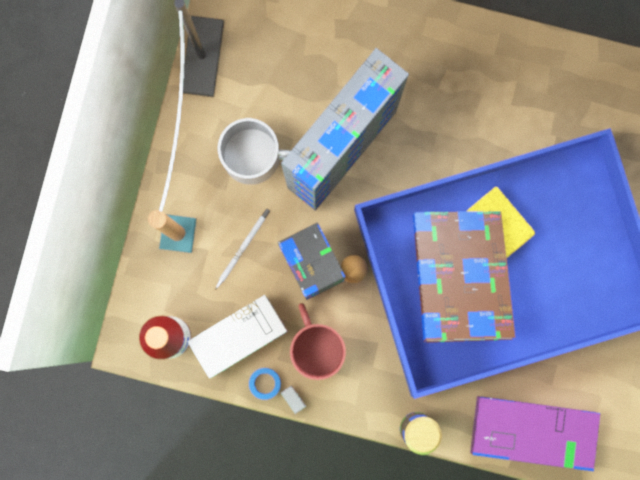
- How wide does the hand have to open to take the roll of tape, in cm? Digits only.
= 5
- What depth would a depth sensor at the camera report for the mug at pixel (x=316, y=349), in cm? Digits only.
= 197
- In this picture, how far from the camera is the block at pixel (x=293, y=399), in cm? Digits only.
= 194
